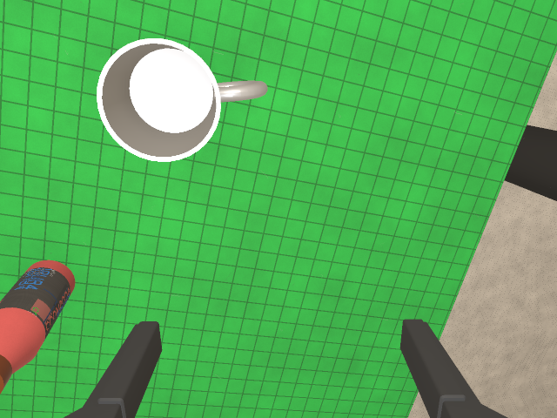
### Does the bottle at pixel (x=31, y=313) sit beyond the 0.1 metres mark from the camera?
yes

### Could you estimate how far the mug at pixel (x=164, y=99) is from the camera?
The camera is 0.35 metres from the mug at pixel (x=164, y=99).

### What is the distance between the camera and pixel (x=485, y=256)?
Maybe 1.40 metres.

